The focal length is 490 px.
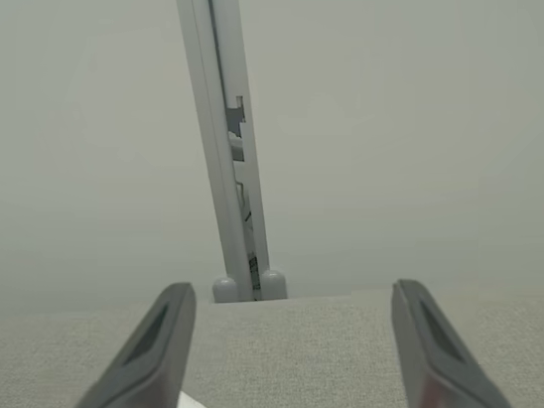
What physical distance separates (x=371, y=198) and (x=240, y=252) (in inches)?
8.24

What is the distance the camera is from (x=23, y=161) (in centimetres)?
69.3

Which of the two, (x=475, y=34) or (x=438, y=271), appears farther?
(x=438, y=271)

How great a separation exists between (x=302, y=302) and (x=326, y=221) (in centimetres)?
28.5

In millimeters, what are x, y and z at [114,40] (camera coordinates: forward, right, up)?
(633, -195, 201)

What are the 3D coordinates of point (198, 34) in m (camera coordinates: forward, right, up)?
(0.628, -0.092, 0.207)

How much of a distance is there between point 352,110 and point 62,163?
0.402 m

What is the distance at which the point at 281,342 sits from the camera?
0.370 meters

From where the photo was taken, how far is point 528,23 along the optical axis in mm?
603

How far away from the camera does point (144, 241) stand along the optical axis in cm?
73.0

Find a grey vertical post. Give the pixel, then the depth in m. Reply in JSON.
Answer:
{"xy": [210, 74], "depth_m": 0.647}

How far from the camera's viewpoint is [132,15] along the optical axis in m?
0.621

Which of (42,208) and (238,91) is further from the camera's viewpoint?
(42,208)

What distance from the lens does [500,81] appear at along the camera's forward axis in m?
0.629

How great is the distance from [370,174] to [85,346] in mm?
437

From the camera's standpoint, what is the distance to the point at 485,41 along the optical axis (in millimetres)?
613

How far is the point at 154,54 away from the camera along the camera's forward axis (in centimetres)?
63.6

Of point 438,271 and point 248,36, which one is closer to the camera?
point 248,36
